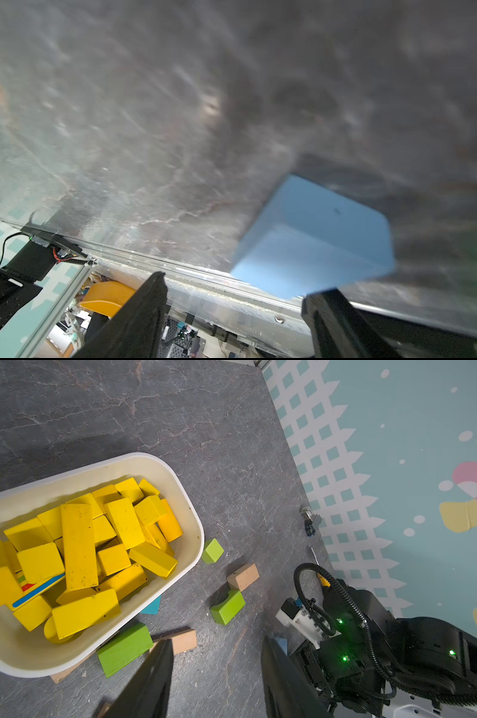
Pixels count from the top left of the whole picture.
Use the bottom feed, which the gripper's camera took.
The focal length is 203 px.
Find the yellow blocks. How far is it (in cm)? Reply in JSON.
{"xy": [79, 546], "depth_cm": 22.9}
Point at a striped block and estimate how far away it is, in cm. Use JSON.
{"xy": [39, 588], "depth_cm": 21.5}
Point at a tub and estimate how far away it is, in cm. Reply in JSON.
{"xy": [17, 659], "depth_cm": 17.9}
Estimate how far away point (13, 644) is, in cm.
19.0
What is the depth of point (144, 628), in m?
0.269
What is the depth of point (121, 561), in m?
0.252
